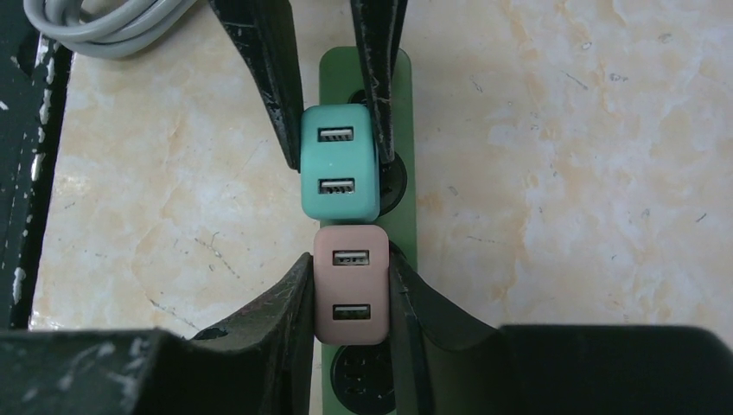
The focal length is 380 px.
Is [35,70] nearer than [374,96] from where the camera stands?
No

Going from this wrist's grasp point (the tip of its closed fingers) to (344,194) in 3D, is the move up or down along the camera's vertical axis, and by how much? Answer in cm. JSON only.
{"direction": "up", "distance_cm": 2.6}

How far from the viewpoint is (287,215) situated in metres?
0.204

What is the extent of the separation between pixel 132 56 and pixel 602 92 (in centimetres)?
26.9

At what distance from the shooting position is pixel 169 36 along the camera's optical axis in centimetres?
21.1

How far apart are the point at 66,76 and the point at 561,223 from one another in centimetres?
28.9

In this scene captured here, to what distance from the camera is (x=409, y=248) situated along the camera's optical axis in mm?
174

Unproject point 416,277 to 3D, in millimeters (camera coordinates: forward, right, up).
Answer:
(114, 15, -20)

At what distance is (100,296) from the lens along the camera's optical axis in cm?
19.9

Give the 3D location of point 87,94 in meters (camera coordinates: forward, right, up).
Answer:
(0.208, -0.157, 0.065)

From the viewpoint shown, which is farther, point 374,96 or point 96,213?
point 96,213

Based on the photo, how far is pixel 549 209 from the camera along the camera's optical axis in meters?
0.206

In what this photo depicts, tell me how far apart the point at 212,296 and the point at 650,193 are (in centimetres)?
24.8

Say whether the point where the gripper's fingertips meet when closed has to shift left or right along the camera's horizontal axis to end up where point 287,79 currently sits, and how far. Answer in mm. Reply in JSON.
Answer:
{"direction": "left", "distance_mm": 21}

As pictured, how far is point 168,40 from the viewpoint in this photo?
21.1 cm

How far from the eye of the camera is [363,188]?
126 millimetres

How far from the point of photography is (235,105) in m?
0.208

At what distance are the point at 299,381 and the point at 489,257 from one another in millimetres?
141

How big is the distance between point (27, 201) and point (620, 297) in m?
0.327

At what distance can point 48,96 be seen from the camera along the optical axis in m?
0.206

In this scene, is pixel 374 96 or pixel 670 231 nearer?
pixel 374 96

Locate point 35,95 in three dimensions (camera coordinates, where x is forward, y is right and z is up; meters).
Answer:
(0.206, -0.184, 0.064)

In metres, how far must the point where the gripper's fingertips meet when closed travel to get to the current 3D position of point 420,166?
0.080

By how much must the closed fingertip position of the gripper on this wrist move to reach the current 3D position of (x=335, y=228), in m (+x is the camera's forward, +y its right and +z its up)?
(-0.021, -0.007, 0.014)

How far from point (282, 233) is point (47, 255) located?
12.7 centimetres
